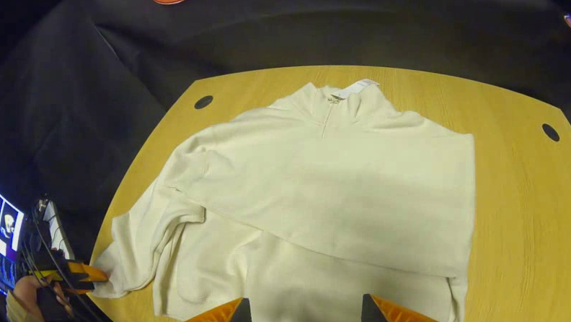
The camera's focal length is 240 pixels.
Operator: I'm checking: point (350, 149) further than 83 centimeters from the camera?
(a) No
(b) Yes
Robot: (a)
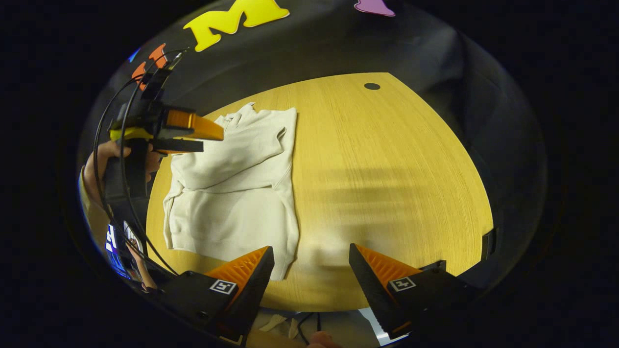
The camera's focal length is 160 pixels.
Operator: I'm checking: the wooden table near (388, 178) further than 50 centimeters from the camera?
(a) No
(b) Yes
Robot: (a)
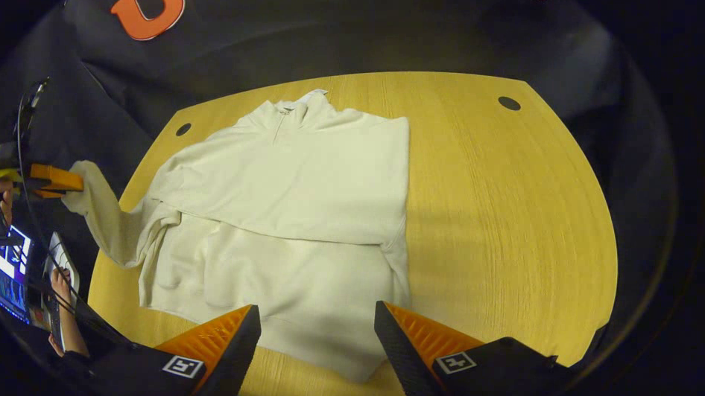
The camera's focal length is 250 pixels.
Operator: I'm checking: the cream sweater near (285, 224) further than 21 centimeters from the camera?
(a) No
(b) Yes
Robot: (b)
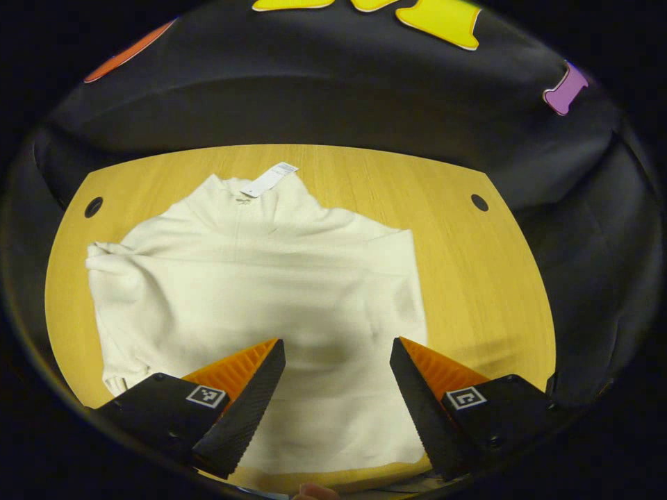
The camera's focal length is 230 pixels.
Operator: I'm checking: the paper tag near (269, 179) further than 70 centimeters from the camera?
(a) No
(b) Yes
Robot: (a)
